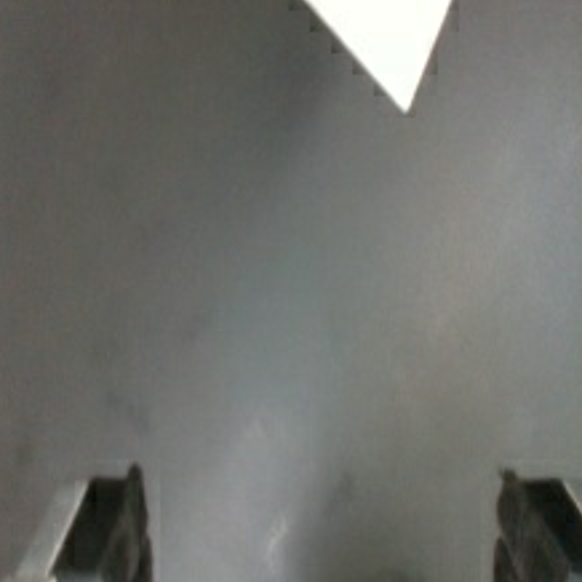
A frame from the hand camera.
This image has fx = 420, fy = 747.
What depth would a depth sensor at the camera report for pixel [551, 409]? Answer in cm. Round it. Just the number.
17

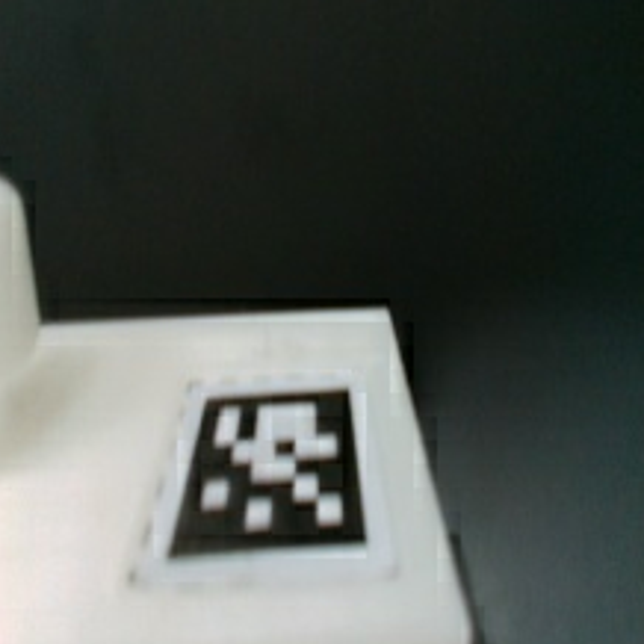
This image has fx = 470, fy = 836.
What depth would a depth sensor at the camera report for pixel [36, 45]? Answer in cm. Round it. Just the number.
9

